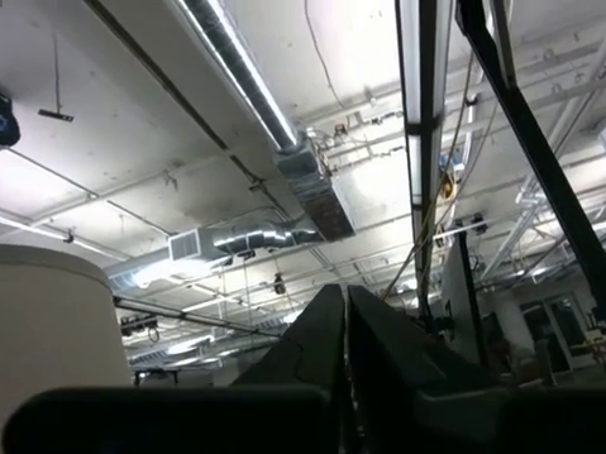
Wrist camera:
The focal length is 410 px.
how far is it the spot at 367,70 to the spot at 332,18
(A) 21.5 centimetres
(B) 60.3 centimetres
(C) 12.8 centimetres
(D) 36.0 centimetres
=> D
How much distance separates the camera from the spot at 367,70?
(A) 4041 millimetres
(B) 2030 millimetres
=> B
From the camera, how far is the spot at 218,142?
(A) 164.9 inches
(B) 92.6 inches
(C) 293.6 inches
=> B
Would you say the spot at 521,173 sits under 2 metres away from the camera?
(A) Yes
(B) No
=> B
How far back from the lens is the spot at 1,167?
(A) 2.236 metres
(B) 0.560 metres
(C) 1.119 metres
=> A
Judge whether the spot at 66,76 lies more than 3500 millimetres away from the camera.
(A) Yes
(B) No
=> B
